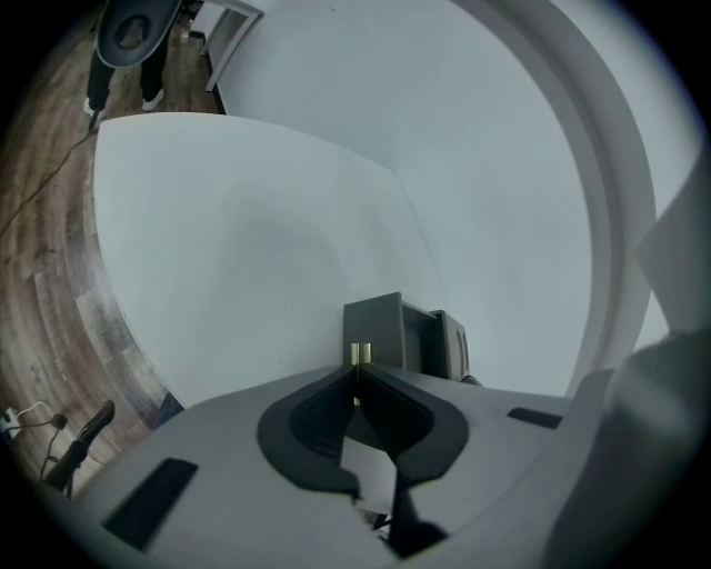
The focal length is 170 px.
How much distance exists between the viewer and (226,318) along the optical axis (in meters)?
0.084

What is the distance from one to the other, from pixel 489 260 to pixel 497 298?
144mm

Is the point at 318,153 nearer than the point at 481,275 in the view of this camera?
Yes

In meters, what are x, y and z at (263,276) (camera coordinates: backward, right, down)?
(-0.109, -0.065, -0.006)

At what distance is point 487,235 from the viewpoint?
1.397 ft

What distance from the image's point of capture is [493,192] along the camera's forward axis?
0.368 metres

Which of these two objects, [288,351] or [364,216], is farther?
[364,216]

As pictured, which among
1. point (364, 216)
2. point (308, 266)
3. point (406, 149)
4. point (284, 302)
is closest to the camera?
point (284, 302)

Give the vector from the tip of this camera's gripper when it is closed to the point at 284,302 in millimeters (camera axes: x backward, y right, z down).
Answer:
(-7, -61, -40)

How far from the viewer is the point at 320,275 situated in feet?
0.494

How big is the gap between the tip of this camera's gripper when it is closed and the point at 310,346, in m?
0.047

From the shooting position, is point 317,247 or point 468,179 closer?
point 317,247

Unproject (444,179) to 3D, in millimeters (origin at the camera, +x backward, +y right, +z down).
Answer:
(-418, 263, -313)

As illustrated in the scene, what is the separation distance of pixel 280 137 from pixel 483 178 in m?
0.521

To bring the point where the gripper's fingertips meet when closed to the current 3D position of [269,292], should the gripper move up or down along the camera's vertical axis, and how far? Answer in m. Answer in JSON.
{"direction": "up", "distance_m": 0.047}

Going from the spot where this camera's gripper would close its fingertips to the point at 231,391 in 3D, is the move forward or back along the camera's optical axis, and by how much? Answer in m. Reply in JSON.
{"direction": "back", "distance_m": 0.035}

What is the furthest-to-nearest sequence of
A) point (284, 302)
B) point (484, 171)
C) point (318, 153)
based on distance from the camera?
1. point (484, 171)
2. point (318, 153)
3. point (284, 302)

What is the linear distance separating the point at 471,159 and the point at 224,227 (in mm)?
588

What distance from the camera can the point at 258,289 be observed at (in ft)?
0.341

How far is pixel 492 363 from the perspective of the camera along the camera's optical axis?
0.577 meters

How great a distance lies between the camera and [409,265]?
0.340 m

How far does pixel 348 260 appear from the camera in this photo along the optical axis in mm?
187

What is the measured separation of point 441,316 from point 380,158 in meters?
0.532

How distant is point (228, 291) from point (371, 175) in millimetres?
345

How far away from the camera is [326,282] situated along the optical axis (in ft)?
0.504

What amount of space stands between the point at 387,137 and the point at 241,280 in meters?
0.599

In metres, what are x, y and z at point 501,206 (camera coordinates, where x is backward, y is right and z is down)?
(-0.372, 0.423, -0.228)
